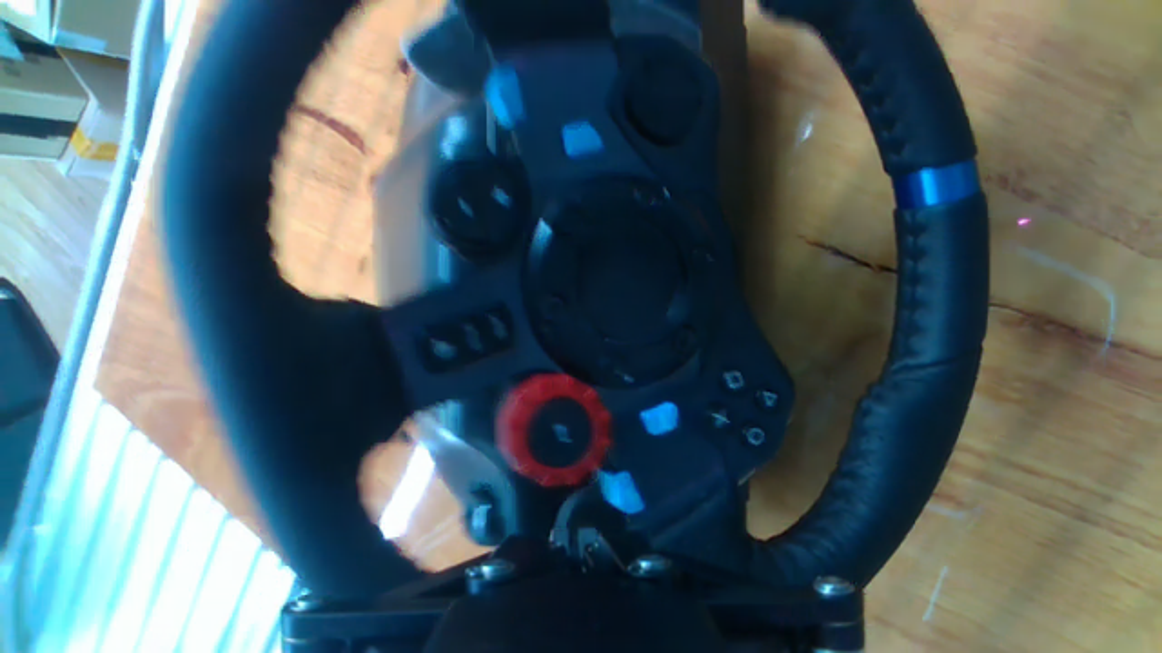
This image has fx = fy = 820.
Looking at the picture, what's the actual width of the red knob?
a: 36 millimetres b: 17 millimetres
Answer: a
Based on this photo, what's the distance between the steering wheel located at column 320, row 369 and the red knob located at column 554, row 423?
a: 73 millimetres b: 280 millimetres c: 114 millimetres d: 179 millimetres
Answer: a
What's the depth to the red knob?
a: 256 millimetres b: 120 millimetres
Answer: a
